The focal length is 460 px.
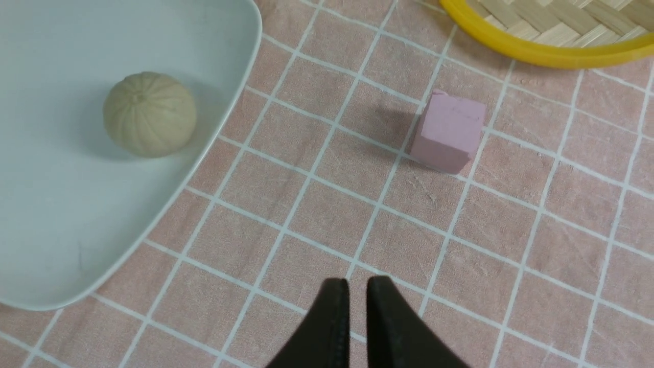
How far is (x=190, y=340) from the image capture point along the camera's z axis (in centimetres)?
26.6

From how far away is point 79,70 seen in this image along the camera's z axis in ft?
1.039

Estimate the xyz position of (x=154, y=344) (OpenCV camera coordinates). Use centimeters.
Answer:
(-10.4, 8.6, 26.4)

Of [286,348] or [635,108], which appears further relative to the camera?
[635,108]

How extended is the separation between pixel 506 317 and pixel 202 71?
0.251 metres

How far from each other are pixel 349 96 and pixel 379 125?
0.029 metres

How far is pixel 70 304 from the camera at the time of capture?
0.246 m

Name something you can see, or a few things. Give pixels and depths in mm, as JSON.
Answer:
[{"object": "pink-purple cube", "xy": [449, 130], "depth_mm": 276}, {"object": "white square plate", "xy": [62, 214], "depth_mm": 285}]

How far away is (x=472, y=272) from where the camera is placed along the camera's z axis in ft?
0.936

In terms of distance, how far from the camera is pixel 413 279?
0.282m

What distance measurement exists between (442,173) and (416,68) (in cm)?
8.0

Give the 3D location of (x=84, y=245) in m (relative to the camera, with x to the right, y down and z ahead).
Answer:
(-0.151, 0.032, 0.279)

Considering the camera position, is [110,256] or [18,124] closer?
[110,256]

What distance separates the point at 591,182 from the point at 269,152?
0.703 feet

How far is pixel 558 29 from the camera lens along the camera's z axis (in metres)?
0.326

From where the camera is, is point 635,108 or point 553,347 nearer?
point 553,347

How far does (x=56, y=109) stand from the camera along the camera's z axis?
30.7 cm

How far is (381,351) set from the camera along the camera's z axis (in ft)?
0.295
